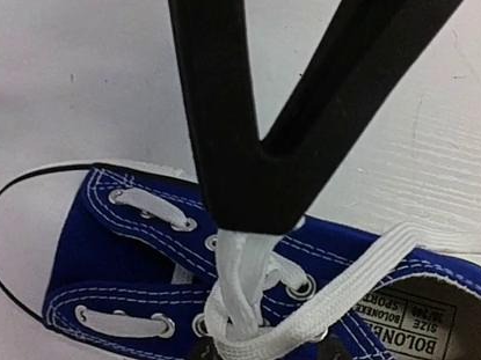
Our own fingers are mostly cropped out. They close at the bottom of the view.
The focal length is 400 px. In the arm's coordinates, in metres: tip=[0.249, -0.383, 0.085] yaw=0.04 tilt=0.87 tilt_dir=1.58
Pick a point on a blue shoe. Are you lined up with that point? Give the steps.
Blue shoe: pixel (443, 331)
Going straight down, the gripper lands at: (273, 349)
Gap right in the image ≈ 0.078 m
Gap up in the image ≈ -0.003 m
Image right, in the arm's axes = (cos(yaw), sin(yaw)) = (cos(0.04), sin(0.04)) = (0.999, 0.040)
Image up, in the arm's axes = (-sin(yaw), cos(yaw)) = (-0.040, 0.999)
Move = gap right * image right + gap up * image up = 0.078 * (0.999, 0.040) + (-0.003) * (-0.040, 0.999) = (0.078, 0.000) m
Target = tip + move = (0.249, -0.383) + (0.078, 0.000) = (0.327, -0.383) m
Distance to move = sqrt(0.078^2 + 0.000^2) = 0.078 m
Lined up (within 0.02 m)? 0.078 >= 0.02, so no
